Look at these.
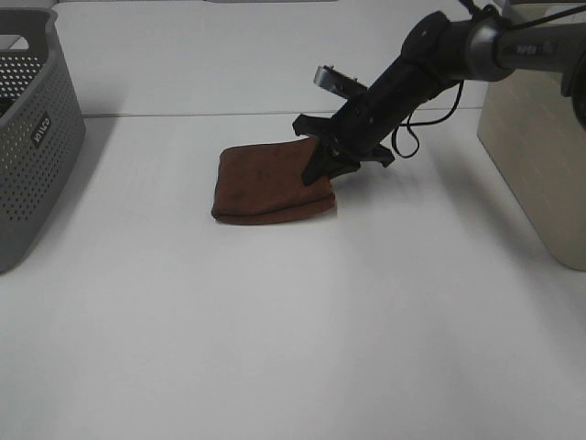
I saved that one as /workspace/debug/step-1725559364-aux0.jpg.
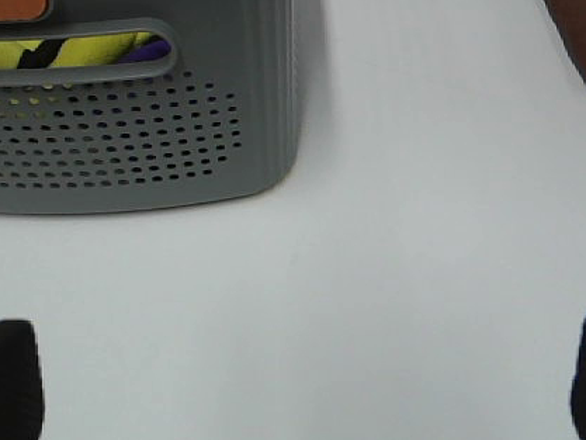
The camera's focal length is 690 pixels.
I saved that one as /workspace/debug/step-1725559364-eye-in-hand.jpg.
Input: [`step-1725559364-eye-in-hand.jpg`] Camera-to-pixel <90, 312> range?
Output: roughly 15.7 in
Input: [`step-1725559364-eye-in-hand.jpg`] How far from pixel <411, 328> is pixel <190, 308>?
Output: roughly 4.9 in
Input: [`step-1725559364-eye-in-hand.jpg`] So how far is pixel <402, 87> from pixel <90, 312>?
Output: roughly 10.3 in
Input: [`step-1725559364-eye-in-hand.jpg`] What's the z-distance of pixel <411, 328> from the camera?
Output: roughly 15.1 in
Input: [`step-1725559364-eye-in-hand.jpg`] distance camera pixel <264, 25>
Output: roughly 12.9 in
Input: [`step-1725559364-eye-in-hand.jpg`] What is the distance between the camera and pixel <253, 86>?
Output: roughly 14.1 in
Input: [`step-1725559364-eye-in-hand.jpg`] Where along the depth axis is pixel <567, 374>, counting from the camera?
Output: roughly 14.0 in
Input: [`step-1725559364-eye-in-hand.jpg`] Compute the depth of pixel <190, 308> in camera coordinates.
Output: roughly 15.6 in
